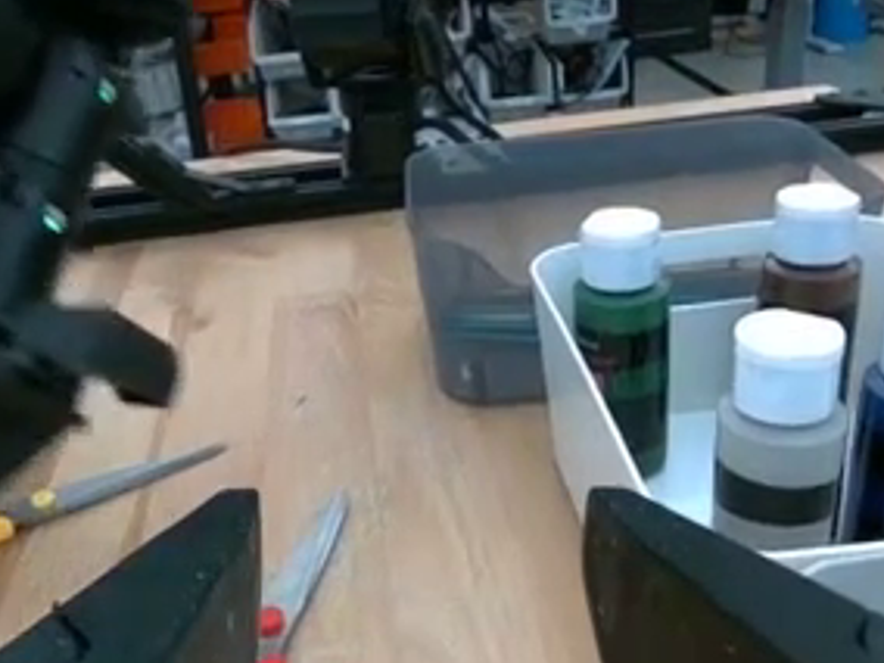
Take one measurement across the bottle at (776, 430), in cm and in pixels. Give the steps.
Actual size ≈ 3.2 cm
Edges: (721, 425), (845, 437)
Size in the image = √((845 − 721)² + (437 − 425)²) = 125 px
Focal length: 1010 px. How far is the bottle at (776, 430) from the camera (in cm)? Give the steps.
Depth = focal length × actual size ÷ size in the image = 1010 × 3.2 ÷ 125 = 25.9 cm
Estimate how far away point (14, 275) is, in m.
0.353
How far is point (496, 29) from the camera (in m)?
2.277
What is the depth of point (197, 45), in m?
2.679
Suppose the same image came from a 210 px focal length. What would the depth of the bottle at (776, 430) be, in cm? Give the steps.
Depth = focal length × actual size ÷ size in the image = 210 × 3.2 ÷ 125 = 5.4 cm
